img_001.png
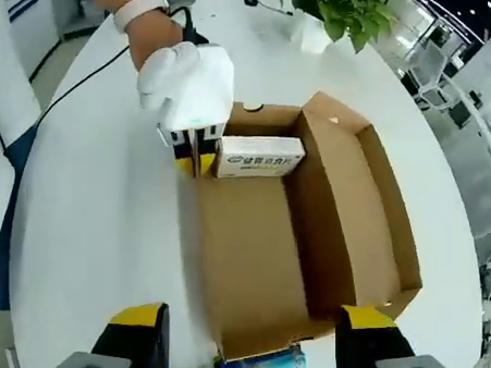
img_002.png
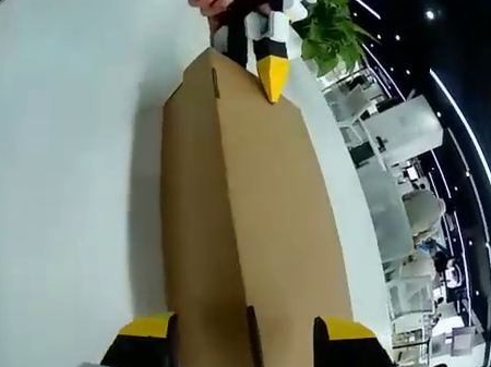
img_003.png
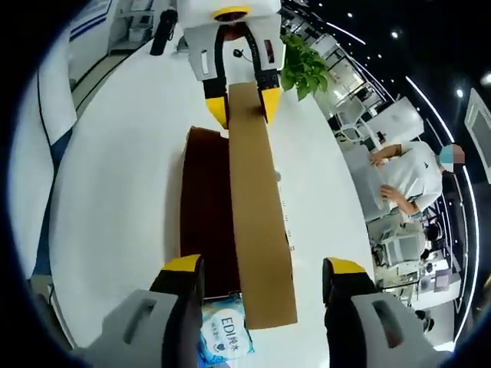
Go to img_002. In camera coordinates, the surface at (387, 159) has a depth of 451.1 cm.
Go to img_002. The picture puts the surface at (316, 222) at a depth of 18.8 cm.
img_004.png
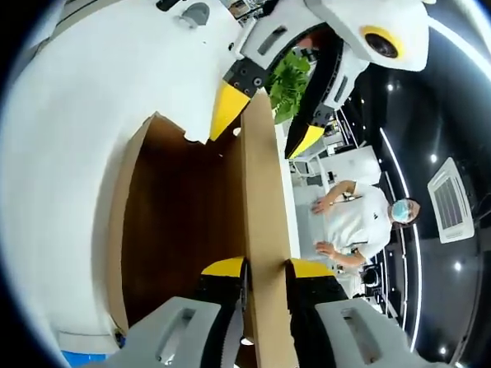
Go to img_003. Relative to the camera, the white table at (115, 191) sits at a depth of 22.9 cm.
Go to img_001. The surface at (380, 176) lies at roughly 35.2 cm from the camera.
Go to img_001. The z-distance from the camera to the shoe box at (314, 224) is 29.5 cm.
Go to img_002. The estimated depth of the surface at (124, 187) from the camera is 17.7 cm.
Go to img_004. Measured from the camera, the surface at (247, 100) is 11.3 cm away.
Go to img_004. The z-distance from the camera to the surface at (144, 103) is 28.9 cm.
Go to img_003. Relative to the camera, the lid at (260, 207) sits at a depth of 12.9 cm.
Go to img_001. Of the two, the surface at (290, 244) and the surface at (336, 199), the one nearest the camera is the surface at (336, 199).
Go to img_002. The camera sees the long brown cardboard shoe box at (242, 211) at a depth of 12.8 cm.
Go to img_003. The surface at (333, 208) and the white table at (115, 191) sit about 69.0 cm from each other.
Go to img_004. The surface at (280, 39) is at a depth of 8.1 cm.
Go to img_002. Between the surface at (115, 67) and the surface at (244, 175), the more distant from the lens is the surface at (115, 67).
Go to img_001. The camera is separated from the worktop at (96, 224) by 26.4 cm.
